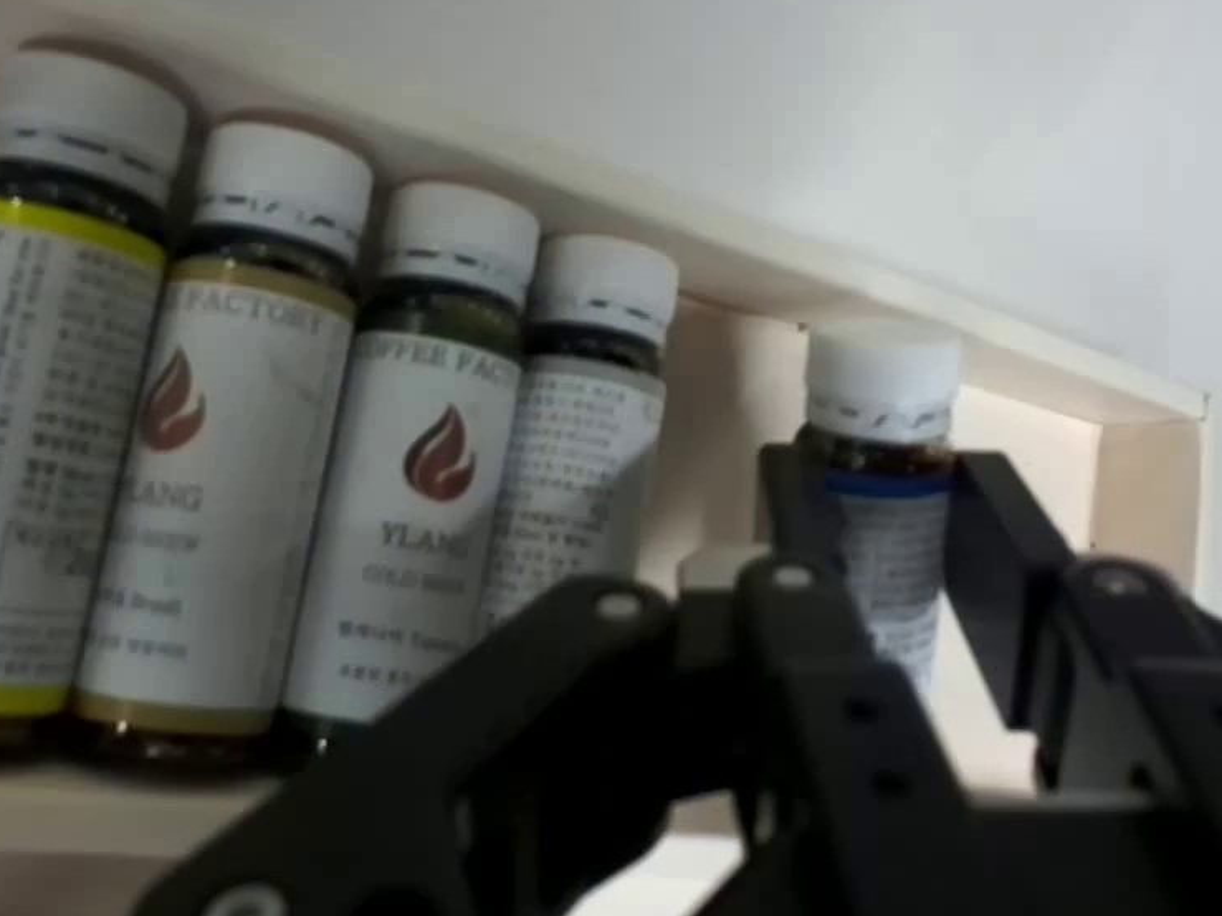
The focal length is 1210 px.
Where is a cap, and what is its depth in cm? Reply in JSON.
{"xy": [81, 118], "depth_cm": 14.5}
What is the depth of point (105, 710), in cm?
13.7
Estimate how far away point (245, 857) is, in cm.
8.7
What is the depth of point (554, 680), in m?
0.107
